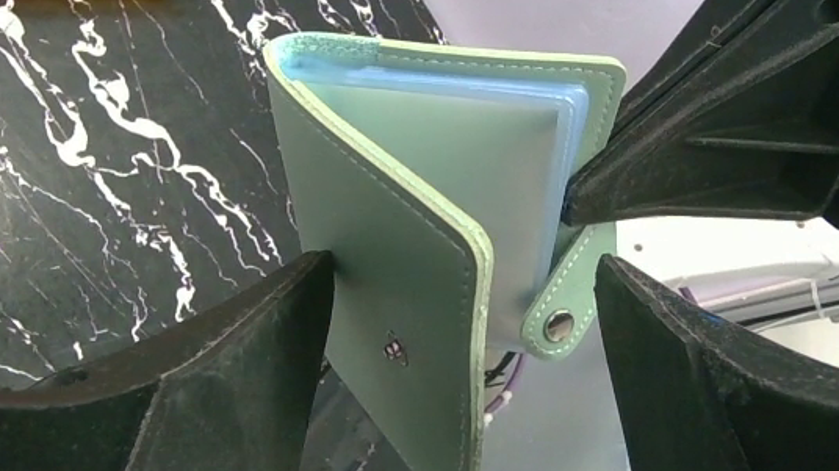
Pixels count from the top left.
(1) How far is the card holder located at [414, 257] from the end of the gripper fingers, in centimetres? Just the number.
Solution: 3.8
